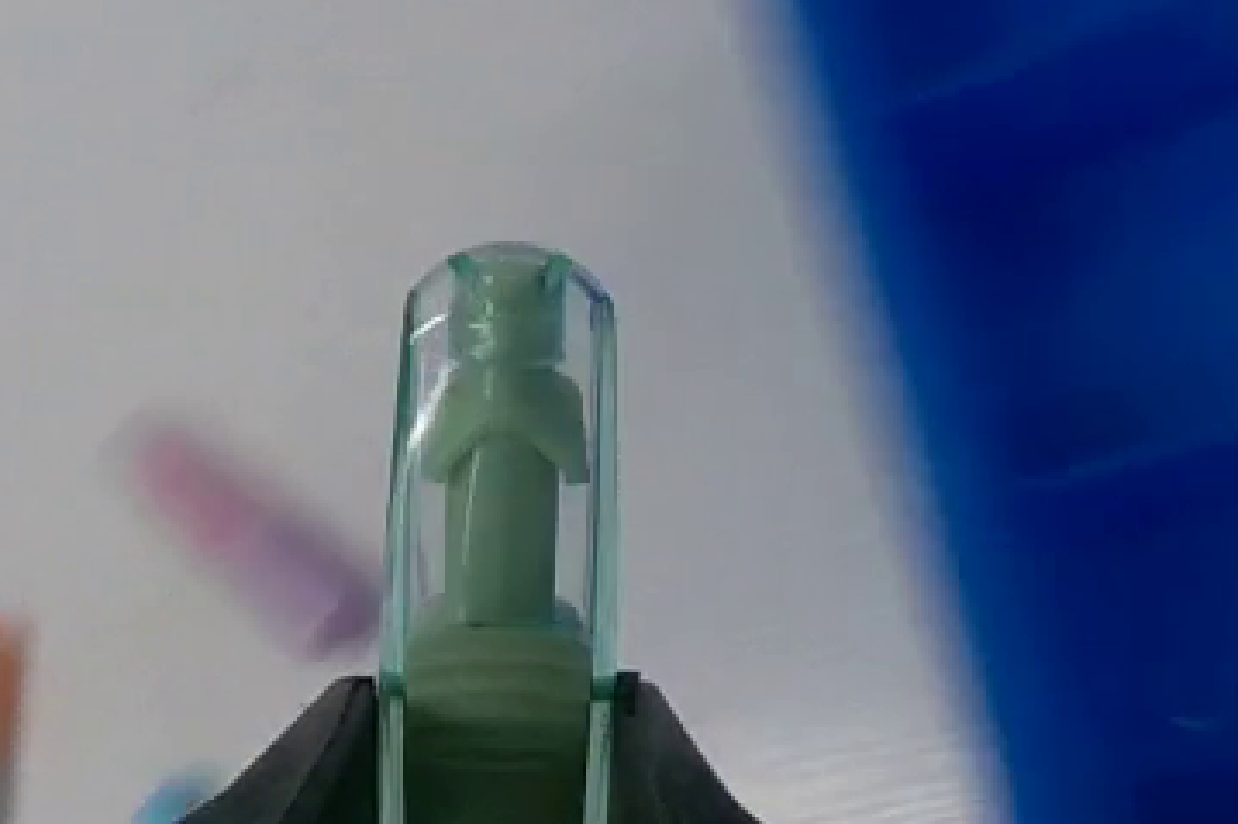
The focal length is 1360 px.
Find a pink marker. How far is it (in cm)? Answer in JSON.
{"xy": [284, 567], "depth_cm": 38.5}
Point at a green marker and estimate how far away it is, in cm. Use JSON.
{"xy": [498, 636], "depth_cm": 13.6}
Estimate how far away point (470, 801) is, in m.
0.139
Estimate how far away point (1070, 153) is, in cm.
29.3
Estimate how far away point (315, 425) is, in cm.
40.5
